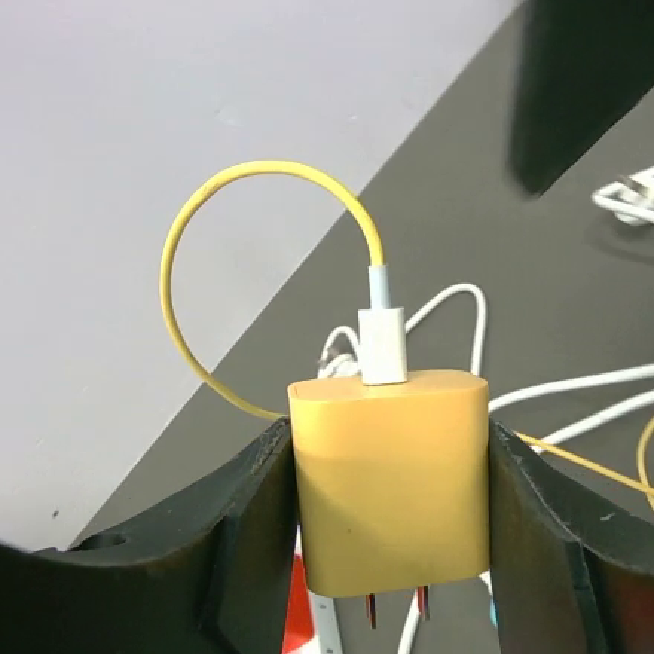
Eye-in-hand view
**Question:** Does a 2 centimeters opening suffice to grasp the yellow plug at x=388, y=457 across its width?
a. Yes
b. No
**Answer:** b. No

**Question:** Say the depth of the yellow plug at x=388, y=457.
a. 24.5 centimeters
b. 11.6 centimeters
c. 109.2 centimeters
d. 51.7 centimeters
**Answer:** b. 11.6 centimeters

